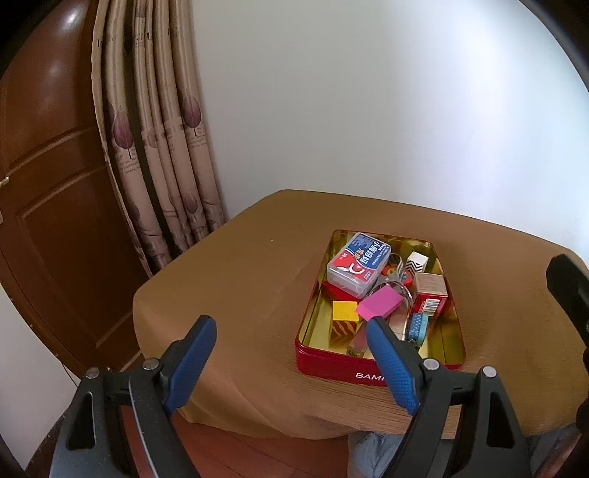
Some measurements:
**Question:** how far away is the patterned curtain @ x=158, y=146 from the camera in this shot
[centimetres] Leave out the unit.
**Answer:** 64.6

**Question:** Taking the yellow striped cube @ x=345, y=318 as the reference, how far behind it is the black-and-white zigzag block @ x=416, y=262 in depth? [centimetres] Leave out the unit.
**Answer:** 7.9

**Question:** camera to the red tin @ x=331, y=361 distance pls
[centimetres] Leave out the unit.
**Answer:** 19.0

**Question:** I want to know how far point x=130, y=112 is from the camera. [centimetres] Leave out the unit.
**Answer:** 51.9

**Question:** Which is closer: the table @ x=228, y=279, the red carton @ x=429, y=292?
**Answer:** red carton

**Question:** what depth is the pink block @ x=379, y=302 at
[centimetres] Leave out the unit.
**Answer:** 24.7

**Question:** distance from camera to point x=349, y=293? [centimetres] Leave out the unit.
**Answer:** 29.5

